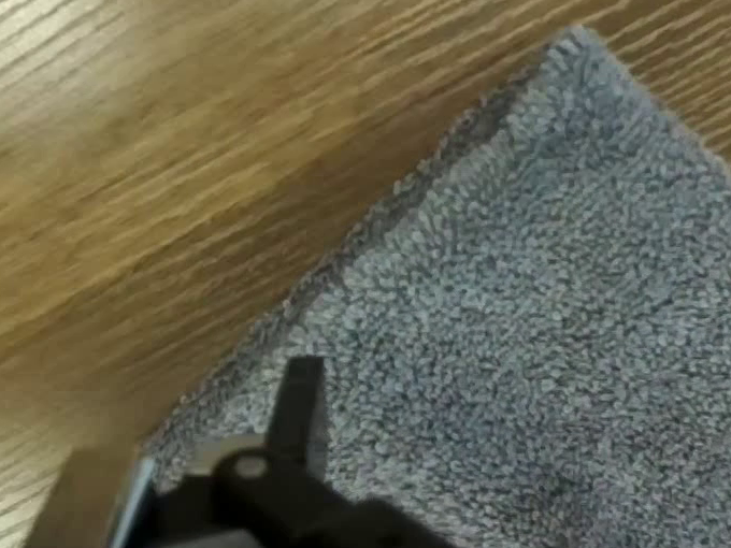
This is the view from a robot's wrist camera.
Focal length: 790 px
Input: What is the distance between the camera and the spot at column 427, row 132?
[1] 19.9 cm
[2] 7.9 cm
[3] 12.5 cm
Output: 1
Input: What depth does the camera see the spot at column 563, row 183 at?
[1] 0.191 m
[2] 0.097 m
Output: 1
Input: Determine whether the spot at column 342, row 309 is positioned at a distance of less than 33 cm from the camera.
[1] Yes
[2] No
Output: 1
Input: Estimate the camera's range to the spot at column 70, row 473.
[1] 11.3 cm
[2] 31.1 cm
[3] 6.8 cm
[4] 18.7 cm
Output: 1
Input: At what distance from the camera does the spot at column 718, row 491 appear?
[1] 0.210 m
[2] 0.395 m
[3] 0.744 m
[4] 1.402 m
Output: 1
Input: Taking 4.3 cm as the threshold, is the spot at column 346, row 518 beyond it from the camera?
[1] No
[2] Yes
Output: 2
